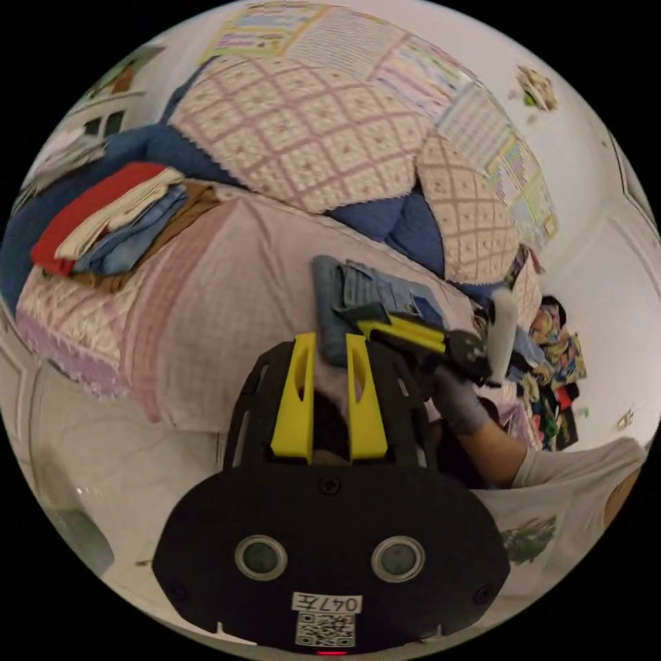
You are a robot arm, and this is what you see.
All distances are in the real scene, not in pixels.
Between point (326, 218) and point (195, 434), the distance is 96.2 cm.
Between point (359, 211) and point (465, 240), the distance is 74.8 cm.
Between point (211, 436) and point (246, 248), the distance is 47.3 cm.
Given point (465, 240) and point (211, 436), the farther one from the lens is point (465, 240).
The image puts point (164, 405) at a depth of 26.5 cm.
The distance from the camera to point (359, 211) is 81.8 cm.
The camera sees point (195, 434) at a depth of 27.0 cm.
